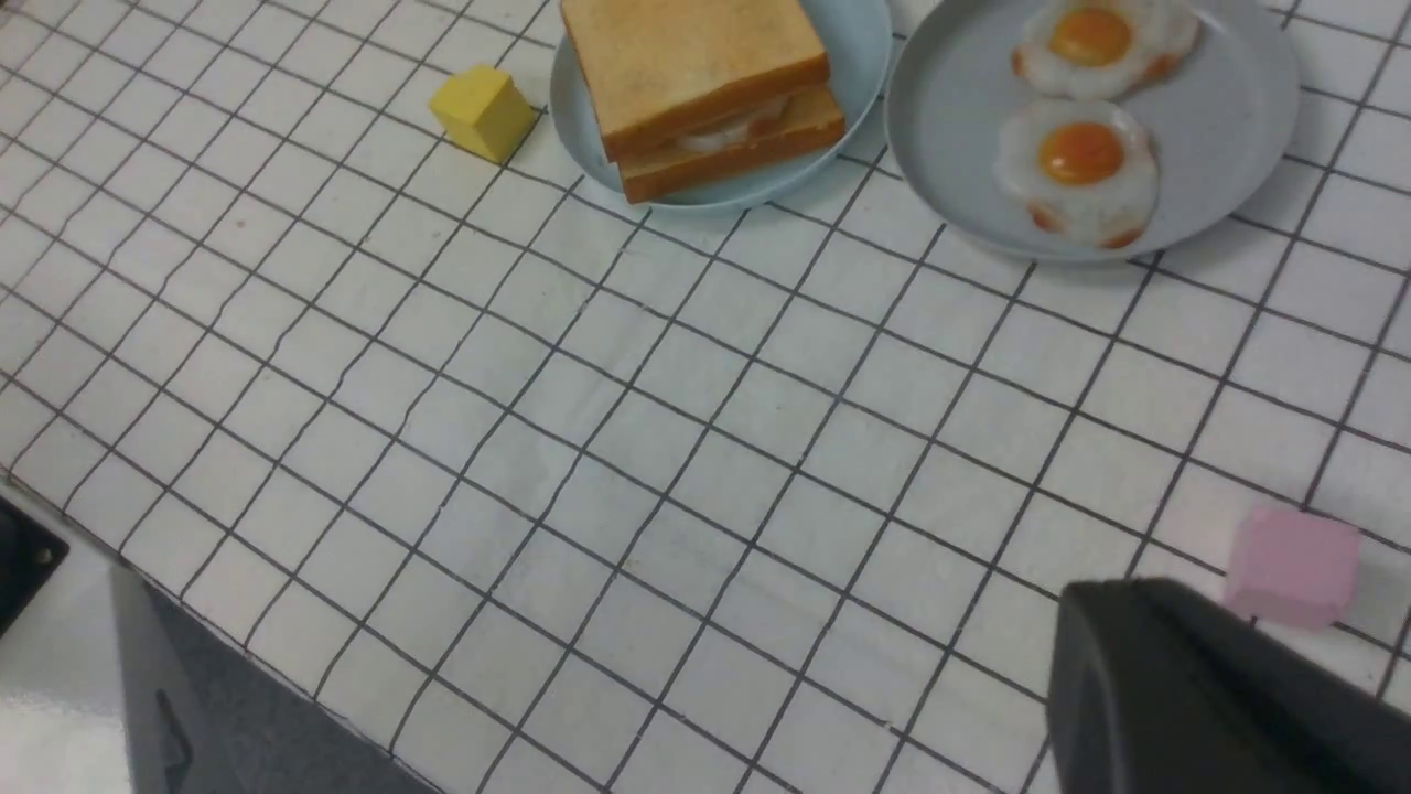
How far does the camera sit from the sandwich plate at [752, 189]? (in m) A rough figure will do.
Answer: 0.52
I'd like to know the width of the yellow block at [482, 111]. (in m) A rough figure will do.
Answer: 0.05
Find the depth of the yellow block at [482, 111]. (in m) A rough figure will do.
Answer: 0.54
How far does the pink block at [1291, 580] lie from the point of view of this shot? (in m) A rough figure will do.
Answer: 0.36
